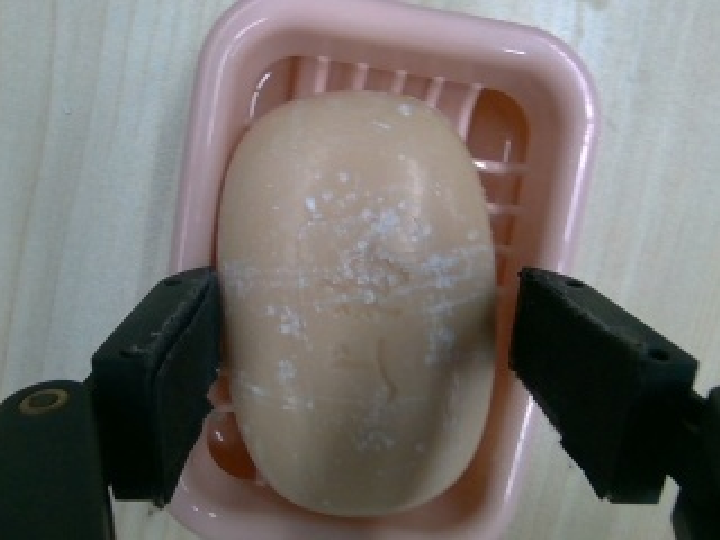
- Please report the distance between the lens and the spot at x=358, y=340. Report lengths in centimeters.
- 8.0 centimeters
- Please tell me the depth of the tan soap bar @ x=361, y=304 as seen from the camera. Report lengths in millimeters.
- 79 millimeters
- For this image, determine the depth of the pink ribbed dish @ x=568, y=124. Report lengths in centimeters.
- 10.5 centimeters
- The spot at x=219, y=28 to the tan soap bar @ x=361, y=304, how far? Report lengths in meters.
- 0.062 meters
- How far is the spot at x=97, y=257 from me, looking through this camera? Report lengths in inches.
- 5.1 inches
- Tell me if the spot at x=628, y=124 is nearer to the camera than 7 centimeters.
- no
